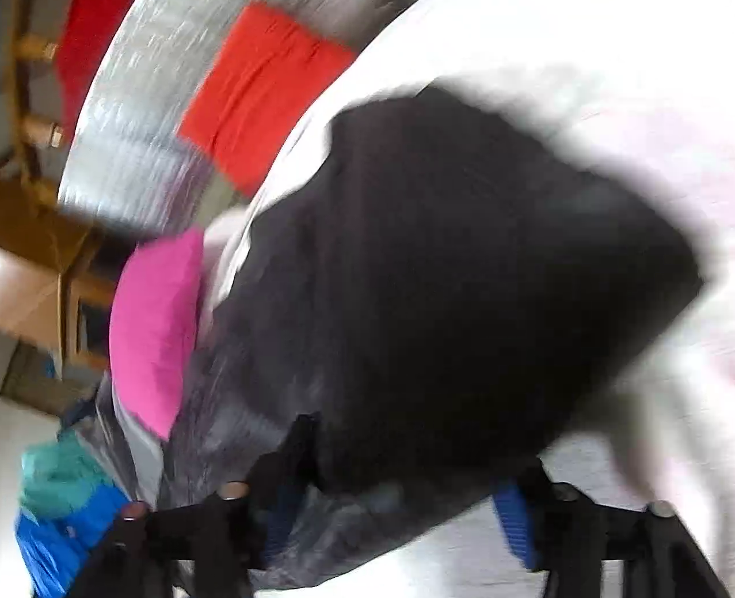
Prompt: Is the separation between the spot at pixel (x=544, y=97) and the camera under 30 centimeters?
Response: Yes

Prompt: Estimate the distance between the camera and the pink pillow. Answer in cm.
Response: Around 51.7 centimeters

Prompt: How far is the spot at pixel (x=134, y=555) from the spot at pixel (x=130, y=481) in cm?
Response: Around 91.5 centimeters

